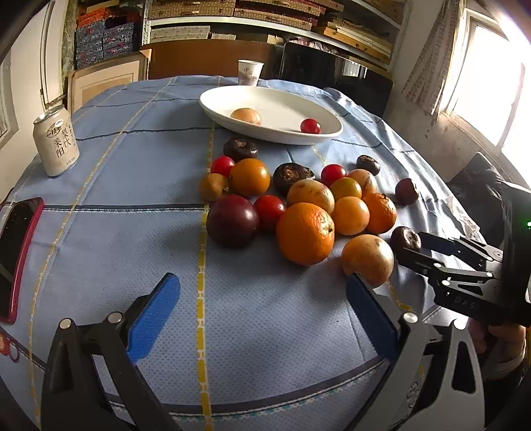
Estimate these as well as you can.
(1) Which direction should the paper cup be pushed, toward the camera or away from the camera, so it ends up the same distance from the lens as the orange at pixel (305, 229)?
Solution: toward the camera
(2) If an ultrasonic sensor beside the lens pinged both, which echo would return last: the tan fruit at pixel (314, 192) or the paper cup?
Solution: the paper cup
